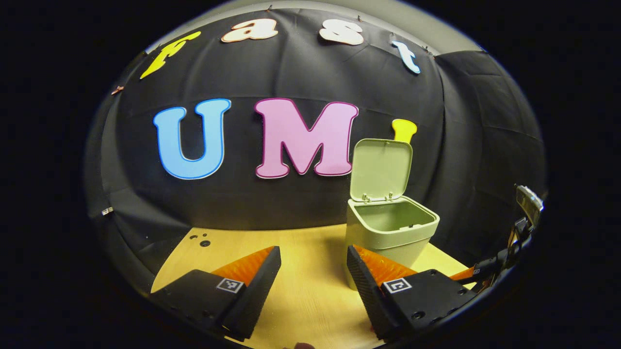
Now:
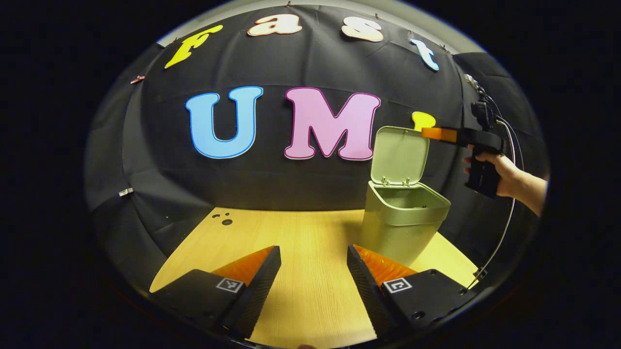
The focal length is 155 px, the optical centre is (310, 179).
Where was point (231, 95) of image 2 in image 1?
[197, 109]
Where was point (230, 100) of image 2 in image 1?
[196, 115]
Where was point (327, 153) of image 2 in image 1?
[302, 170]
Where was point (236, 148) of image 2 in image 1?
[205, 167]
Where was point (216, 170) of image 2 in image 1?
[188, 191]
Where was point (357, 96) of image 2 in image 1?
[333, 106]
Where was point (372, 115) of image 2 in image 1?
[350, 126]
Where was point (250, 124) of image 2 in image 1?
[218, 141]
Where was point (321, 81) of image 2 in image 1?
[294, 91]
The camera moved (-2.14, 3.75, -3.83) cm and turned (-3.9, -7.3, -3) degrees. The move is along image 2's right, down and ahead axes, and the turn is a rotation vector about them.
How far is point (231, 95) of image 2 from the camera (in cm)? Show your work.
Match in image 1: (197, 109)
Lens distortion: too large to triangulate
Depth ≈ 42.9 cm
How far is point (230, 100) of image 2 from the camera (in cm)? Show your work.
Match in image 1: (196, 115)
Lens distortion: too large to triangulate
Depth ≈ 44.1 cm
